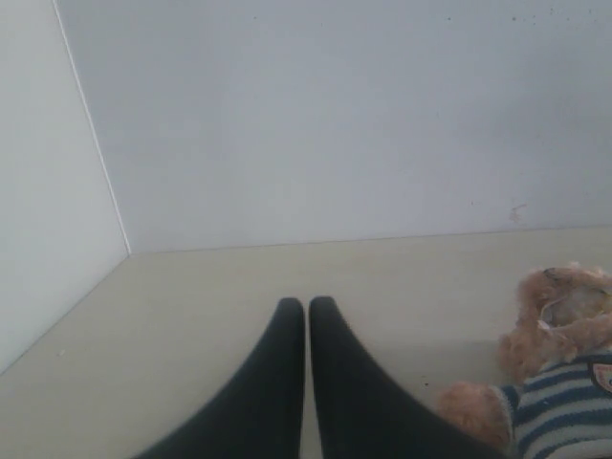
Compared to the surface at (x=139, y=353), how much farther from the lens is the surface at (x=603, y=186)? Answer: Roughly 117 mm.
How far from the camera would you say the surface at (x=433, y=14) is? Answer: Roughly 561 mm.
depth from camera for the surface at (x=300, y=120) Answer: Roughly 629 mm.
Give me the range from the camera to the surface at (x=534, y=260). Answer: Roughly 589 mm.
